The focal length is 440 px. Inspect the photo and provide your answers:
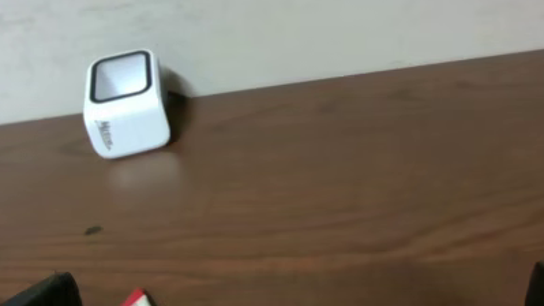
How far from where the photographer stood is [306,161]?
17.43 inches

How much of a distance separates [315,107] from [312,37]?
10.2cm

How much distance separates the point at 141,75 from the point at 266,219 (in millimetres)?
258

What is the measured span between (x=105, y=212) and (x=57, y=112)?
0.30 metres

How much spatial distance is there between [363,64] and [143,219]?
34.9 cm

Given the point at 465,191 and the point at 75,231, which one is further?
the point at 75,231

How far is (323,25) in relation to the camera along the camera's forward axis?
1.866 ft

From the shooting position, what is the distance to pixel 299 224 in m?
0.37

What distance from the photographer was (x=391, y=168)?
1.333 ft

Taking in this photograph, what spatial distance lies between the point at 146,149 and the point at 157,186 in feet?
0.25

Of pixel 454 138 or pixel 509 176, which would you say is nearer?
pixel 509 176

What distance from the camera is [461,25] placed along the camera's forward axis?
552mm

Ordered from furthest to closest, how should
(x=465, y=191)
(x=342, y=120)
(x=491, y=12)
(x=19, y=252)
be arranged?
(x=491, y=12) → (x=342, y=120) → (x=19, y=252) → (x=465, y=191)

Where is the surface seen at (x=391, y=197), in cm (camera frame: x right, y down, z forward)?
(10.2, 3.8, 37.2)

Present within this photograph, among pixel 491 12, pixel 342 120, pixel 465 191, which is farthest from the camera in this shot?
pixel 491 12

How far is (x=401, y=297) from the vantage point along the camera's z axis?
11.31 inches

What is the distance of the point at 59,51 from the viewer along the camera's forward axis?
61.8cm

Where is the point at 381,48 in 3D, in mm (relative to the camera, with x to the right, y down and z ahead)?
(145, -138, 578)

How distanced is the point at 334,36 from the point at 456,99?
177 millimetres

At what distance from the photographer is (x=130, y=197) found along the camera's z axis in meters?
0.45

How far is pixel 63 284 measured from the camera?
0.311 ft

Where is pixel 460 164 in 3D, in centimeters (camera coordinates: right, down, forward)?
(17.1, 1.0, 39.2)

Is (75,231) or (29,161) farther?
(29,161)
